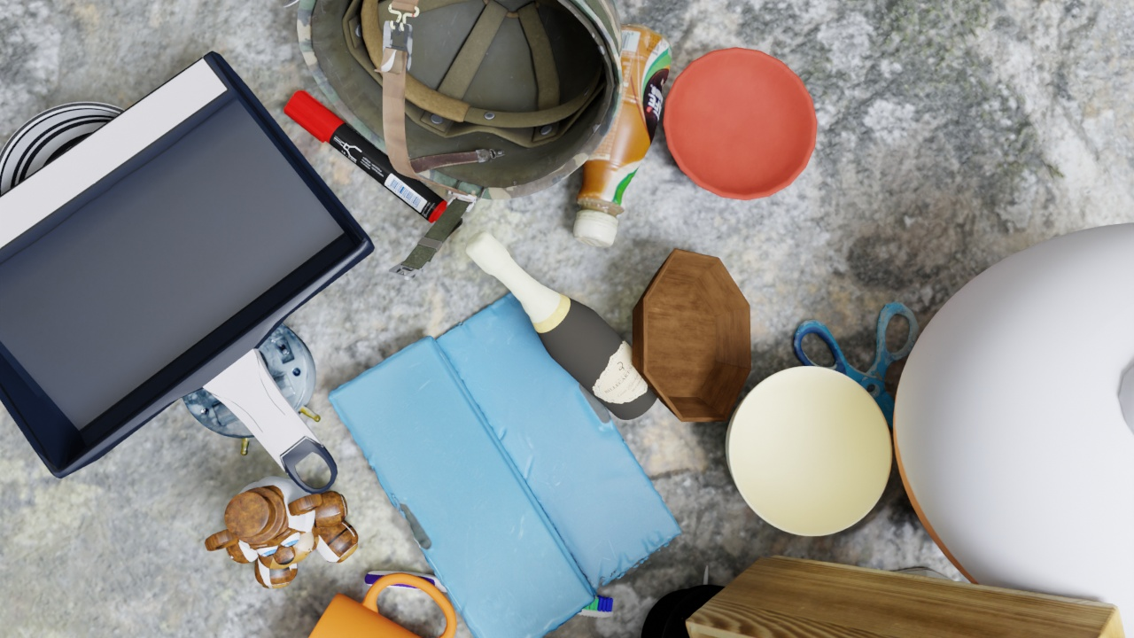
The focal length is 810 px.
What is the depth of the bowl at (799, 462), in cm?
60.5
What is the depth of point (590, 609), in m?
0.60
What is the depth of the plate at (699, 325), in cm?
60.4
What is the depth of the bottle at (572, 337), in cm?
57.0
